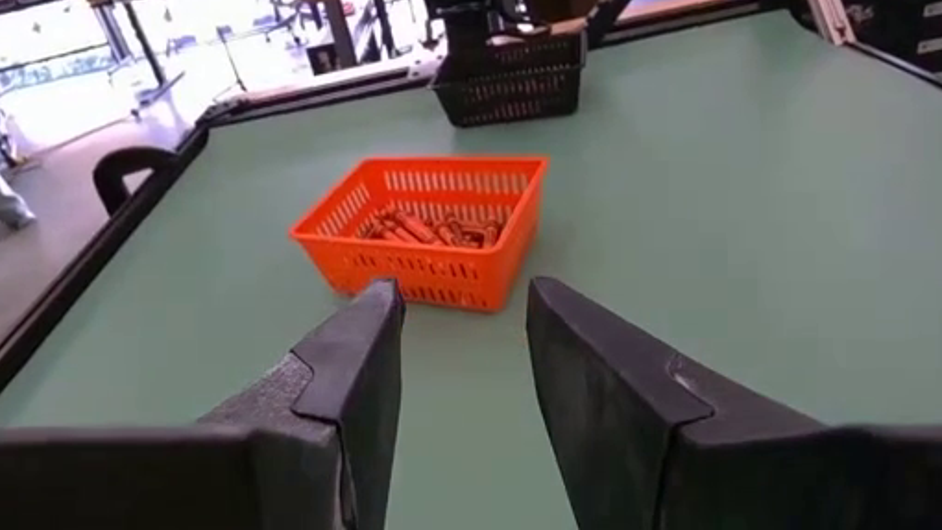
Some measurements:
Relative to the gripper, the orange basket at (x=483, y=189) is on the right.
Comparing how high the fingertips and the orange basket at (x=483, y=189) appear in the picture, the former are lower.
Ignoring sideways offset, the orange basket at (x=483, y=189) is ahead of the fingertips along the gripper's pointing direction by 32.1 centimetres.
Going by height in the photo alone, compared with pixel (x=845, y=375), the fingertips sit higher.
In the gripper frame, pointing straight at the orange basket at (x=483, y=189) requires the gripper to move down.
